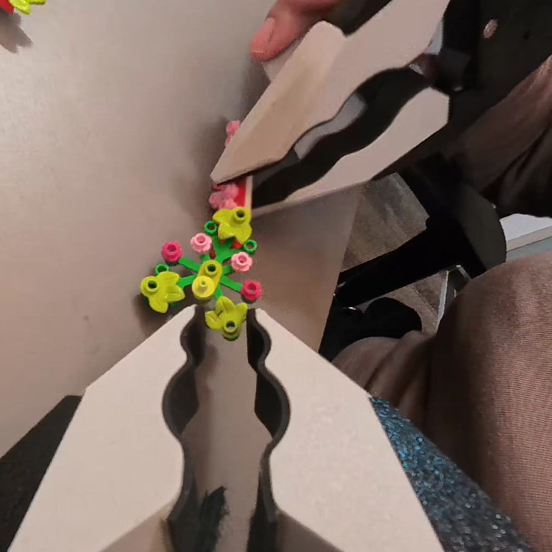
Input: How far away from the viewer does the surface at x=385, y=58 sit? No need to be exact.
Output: It's about 18 cm away.
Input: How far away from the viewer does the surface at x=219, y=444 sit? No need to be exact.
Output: It's about 15 cm away.
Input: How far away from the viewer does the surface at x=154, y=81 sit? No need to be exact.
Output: It's about 19 cm away.
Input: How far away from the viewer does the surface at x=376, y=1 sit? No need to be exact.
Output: It's about 16 cm away.
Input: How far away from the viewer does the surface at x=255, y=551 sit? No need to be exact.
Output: It's about 15 cm away.
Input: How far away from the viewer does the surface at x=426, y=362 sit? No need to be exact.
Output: It's about 32 cm away.
